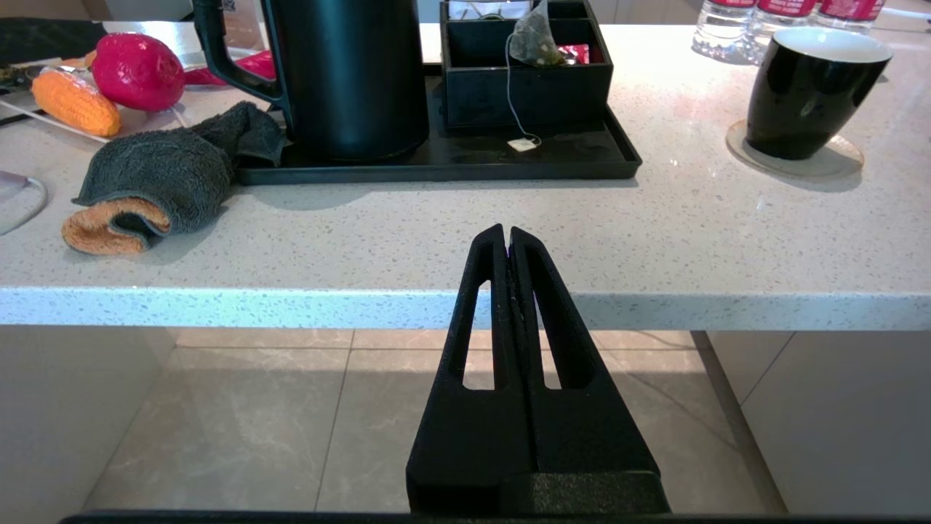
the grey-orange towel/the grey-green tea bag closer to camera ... grey-orange towel
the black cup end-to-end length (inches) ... 4.9
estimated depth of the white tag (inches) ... 18.1
